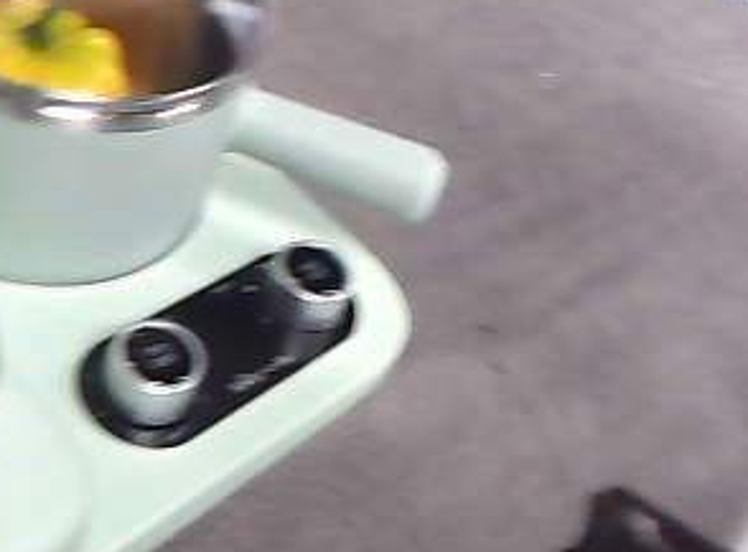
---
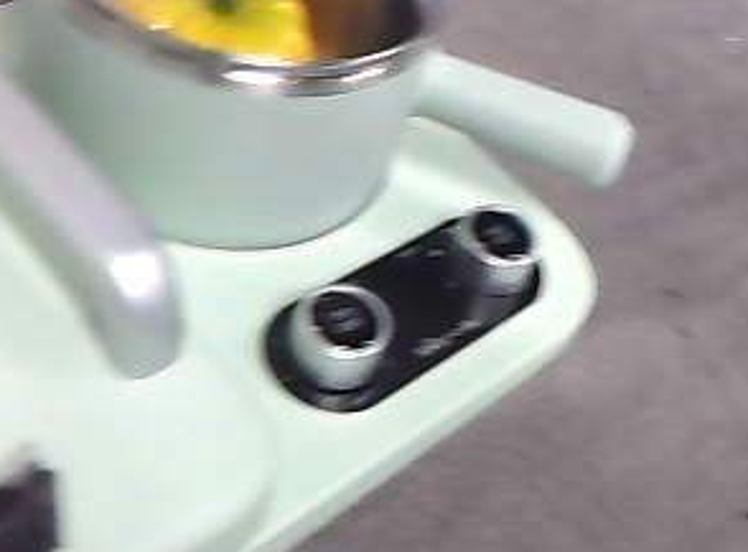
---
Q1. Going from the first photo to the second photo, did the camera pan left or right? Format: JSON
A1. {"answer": "left"}

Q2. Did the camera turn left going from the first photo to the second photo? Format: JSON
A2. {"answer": "yes"}

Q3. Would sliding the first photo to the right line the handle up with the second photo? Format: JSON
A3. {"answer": "yes"}

